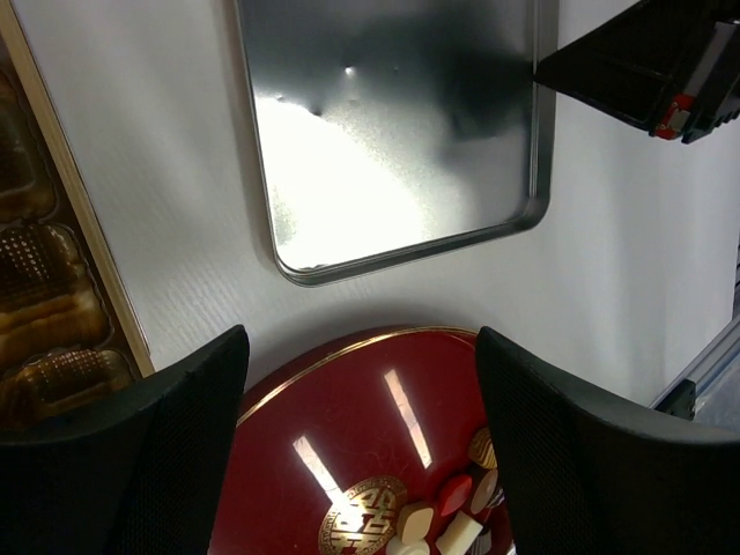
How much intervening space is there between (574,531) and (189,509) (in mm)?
76

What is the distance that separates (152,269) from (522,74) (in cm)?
23.7

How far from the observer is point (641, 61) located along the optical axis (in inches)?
8.63

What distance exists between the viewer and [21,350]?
0.164 m

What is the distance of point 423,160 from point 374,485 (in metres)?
0.214

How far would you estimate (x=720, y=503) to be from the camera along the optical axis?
0.050 m

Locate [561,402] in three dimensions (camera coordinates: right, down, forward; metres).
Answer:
(0.035, 0.023, 0.084)

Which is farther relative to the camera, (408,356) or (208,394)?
(408,356)

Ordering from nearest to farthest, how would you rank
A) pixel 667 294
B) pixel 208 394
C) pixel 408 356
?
pixel 208 394
pixel 408 356
pixel 667 294

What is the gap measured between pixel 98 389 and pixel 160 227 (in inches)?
2.81

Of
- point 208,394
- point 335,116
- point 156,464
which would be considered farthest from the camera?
point 335,116

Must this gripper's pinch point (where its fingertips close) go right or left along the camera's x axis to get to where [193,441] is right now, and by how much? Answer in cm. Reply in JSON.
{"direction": "left", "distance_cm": 3.5}

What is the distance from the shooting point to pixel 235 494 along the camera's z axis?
0.250 meters

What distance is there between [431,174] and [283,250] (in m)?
0.098

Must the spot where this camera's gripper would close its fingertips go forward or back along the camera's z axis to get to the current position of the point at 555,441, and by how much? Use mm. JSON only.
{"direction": "back", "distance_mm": 64}

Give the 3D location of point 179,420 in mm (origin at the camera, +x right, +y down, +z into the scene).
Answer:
(-38, 28, 91)

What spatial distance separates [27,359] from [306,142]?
145mm

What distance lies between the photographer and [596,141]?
0.333 metres

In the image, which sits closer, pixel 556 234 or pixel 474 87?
pixel 474 87

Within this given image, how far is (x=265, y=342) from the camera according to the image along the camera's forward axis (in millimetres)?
237

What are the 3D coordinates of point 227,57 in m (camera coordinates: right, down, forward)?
(-0.060, -0.093, 0.189)

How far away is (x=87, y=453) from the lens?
0.199 feet

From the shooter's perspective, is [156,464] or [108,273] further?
[108,273]

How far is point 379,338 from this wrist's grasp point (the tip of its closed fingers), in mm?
102

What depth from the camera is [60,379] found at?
0.175 meters

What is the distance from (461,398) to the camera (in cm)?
32.7

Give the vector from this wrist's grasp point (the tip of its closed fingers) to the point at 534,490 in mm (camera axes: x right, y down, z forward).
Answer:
(38, 26, -54)
